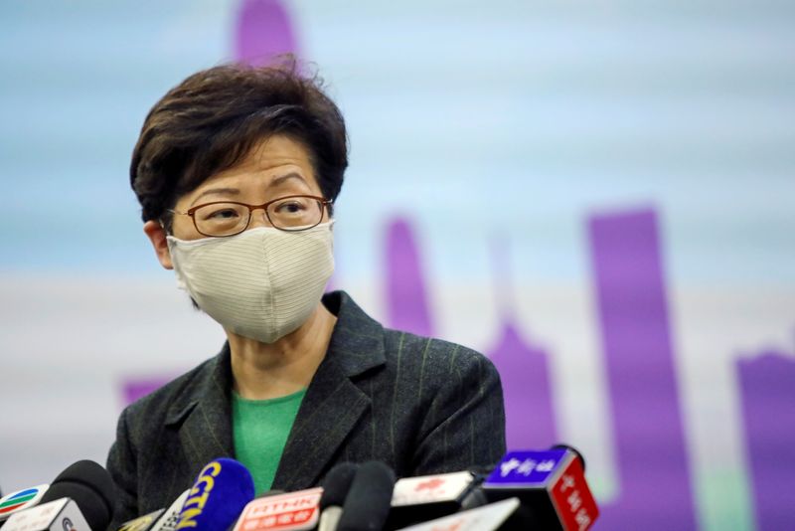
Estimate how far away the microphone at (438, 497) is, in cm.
328.8
